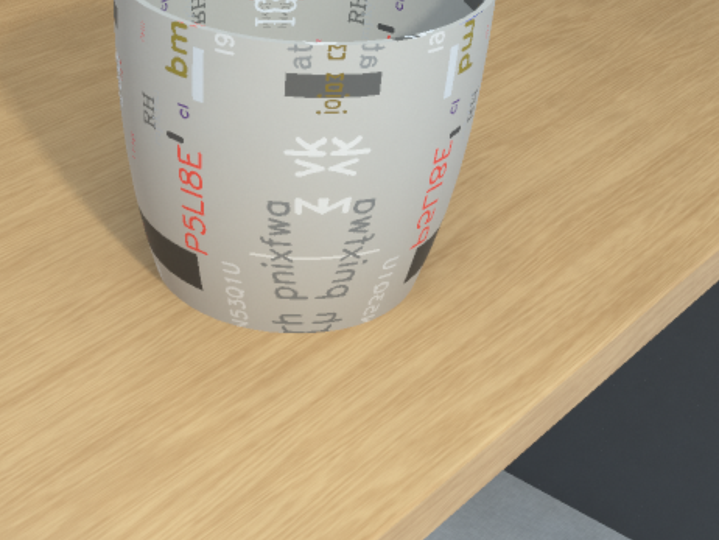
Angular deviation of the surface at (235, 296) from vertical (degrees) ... 14
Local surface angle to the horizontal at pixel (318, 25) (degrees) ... 86
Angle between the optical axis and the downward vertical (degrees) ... 58
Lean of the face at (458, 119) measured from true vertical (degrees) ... 4
